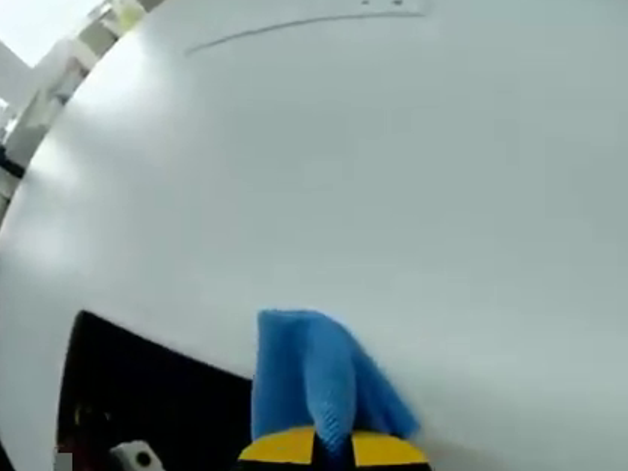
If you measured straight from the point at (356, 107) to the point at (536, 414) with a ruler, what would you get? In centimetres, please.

20.4 centimetres

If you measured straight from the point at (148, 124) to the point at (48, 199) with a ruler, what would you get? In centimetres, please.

20.9 centimetres

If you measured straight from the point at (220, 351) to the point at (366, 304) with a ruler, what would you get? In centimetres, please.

8.0 centimetres

